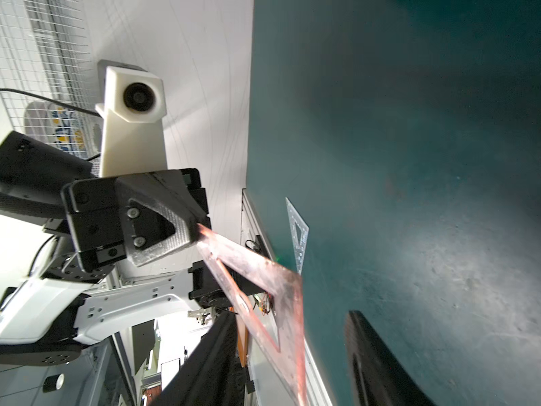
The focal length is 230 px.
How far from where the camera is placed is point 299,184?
1.049ft

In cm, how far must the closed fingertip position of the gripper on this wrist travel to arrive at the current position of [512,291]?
11.5

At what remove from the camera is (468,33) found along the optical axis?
120 mm

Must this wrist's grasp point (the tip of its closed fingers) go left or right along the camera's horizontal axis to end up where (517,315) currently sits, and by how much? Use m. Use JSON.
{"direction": "right", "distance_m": 0.115}

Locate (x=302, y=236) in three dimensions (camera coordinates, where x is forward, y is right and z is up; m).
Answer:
(0.317, 0.046, -0.043)

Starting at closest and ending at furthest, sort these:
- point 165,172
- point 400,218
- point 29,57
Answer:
point 400,218, point 165,172, point 29,57

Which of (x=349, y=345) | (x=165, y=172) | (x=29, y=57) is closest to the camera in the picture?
(x=349, y=345)

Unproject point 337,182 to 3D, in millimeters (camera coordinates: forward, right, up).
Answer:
(238, 72, 20)

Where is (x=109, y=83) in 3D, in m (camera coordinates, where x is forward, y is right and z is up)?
(0.162, -0.111, 0.077)

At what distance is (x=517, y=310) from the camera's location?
10.5 cm

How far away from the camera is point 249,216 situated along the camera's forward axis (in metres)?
0.63

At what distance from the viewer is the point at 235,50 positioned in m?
0.53

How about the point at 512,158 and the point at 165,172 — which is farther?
the point at 165,172

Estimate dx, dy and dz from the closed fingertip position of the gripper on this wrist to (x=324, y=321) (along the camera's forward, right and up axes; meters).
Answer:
(0.177, 0.060, -0.084)

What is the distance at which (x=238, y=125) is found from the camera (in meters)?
0.61

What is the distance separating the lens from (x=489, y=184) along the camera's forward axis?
0.11 metres

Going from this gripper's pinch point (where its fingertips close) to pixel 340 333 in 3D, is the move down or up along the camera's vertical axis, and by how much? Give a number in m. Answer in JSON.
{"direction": "down", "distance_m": 0.081}

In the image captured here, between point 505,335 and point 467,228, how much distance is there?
52 mm

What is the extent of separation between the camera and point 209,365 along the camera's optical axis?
7.7 cm

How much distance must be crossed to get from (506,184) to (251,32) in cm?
56.5

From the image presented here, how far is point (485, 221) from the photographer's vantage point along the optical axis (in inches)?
4.58

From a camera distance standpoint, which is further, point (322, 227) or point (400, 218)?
point (322, 227)

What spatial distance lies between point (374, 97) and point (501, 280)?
0.14 m

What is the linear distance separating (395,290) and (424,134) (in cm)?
10.9

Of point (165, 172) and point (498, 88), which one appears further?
point (165, 172)

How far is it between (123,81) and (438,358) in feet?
0.89

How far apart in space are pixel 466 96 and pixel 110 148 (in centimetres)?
22.9
